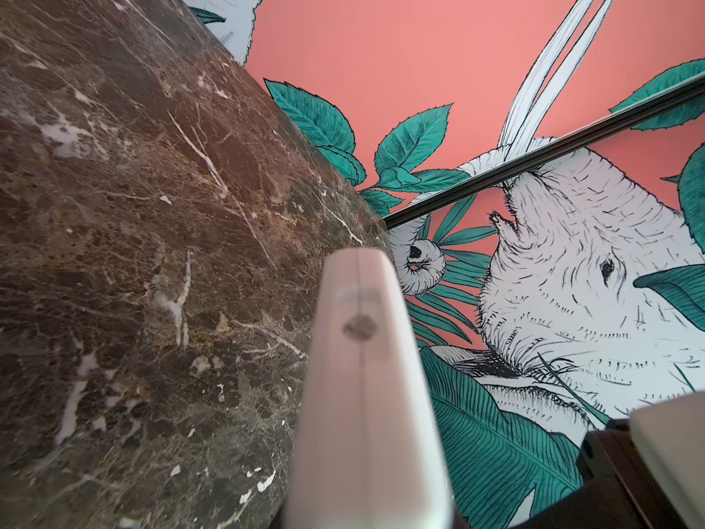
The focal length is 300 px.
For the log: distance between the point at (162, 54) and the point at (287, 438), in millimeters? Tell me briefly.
354 mm or so.
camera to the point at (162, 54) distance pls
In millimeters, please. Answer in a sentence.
It's roughly 282 mm from the lens.
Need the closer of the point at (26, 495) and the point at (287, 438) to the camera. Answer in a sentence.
The point at (26, 495) is closer to the camera.
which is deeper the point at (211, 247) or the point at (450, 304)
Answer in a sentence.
It's the point at (450, 304).
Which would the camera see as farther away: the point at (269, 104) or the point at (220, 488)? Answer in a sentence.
The point at (269, 104) is further away.
